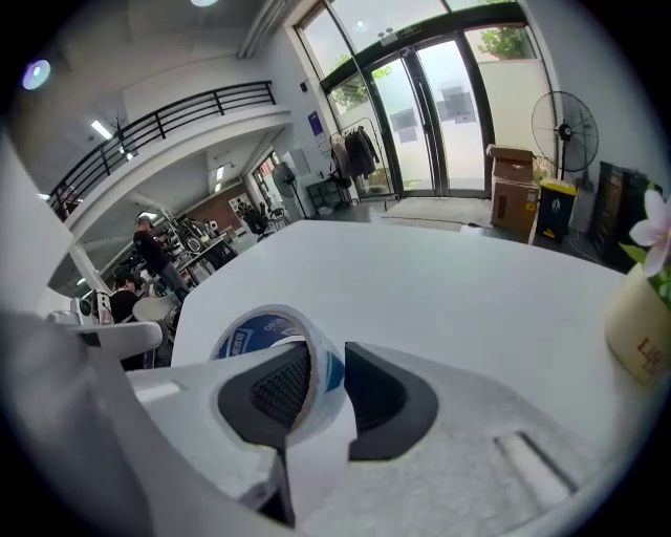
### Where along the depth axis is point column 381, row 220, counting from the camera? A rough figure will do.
220 cm

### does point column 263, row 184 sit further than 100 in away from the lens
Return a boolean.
true

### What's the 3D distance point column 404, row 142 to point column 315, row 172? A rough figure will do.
209 cm

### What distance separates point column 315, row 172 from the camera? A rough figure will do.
341 cm

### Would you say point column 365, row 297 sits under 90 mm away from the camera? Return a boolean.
false

